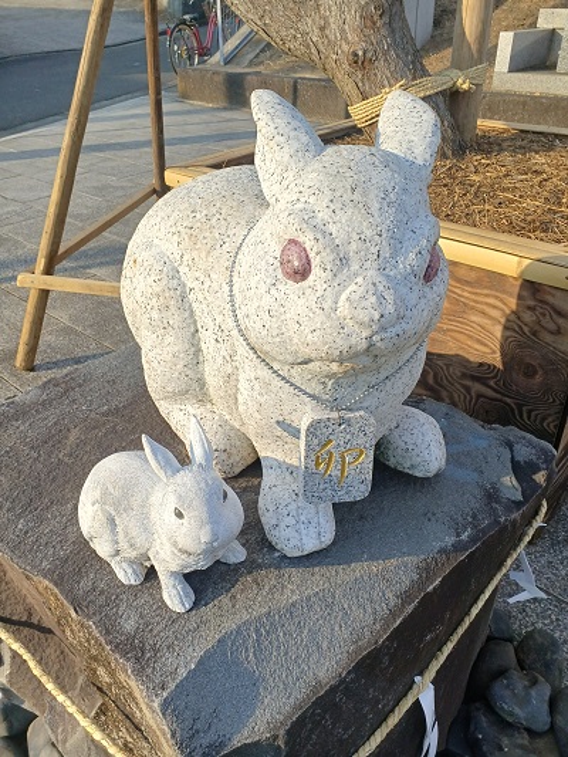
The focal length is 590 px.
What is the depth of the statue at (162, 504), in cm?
56.5
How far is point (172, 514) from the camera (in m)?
0.51
